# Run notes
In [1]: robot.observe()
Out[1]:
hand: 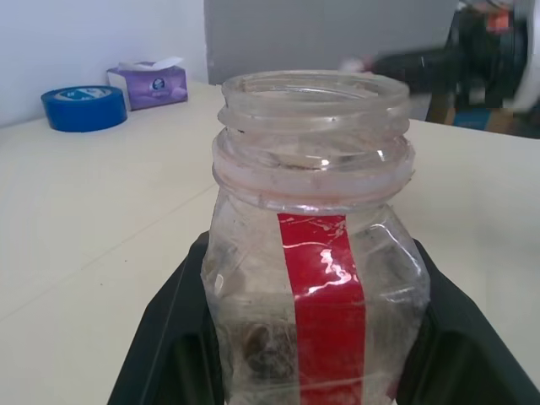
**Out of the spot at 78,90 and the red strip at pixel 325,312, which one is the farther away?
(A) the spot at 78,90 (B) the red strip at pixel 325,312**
A

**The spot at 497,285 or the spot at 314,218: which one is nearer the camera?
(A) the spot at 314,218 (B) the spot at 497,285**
A

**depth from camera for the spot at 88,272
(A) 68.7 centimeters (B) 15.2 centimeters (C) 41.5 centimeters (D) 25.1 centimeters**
D

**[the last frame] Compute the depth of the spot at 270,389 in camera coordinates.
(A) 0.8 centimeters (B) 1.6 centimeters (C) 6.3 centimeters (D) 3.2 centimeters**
C

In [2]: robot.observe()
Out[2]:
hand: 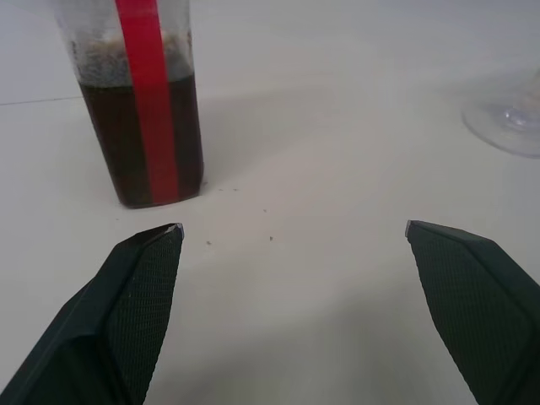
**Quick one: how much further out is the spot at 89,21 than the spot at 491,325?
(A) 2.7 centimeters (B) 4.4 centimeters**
B

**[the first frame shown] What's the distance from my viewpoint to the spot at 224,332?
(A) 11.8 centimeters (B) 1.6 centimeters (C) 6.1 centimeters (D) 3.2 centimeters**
C

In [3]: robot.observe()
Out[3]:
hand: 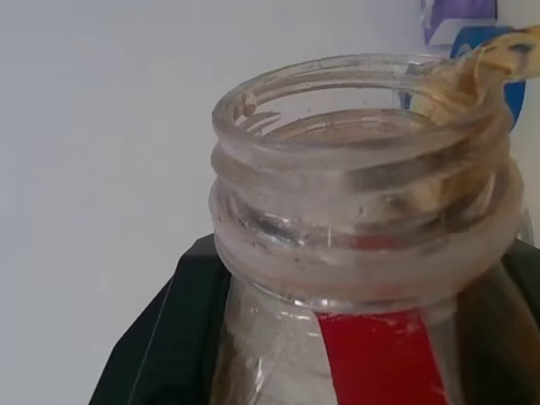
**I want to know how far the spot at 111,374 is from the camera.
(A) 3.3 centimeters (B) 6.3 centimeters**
B

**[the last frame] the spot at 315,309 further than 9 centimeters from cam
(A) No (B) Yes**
A

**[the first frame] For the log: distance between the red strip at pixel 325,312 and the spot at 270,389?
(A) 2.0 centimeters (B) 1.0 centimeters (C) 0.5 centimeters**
A

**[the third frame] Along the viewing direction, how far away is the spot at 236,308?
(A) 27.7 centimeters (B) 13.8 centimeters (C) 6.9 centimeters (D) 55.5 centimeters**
C

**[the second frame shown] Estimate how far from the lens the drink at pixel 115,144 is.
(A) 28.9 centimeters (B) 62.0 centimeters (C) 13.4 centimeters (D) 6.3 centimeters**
C

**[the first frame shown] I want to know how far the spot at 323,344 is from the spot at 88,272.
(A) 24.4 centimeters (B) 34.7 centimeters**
A

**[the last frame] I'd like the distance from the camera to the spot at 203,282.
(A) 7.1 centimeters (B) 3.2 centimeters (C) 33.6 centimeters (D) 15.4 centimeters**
A

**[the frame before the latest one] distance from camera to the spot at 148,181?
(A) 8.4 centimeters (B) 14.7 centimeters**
B

